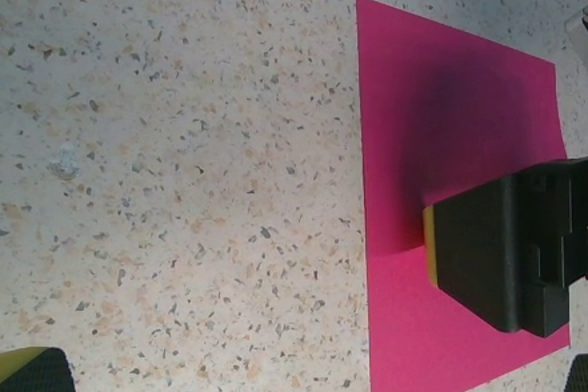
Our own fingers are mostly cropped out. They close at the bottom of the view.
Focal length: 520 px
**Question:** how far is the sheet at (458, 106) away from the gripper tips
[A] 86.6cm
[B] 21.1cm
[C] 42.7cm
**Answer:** B

